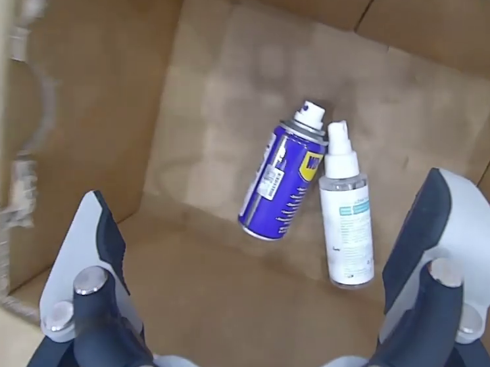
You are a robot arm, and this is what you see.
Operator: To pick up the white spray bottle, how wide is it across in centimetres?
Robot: 3.8
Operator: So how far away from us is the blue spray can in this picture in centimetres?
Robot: 24.9
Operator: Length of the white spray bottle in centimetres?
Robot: 13.6
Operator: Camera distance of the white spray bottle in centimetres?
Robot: 25.4
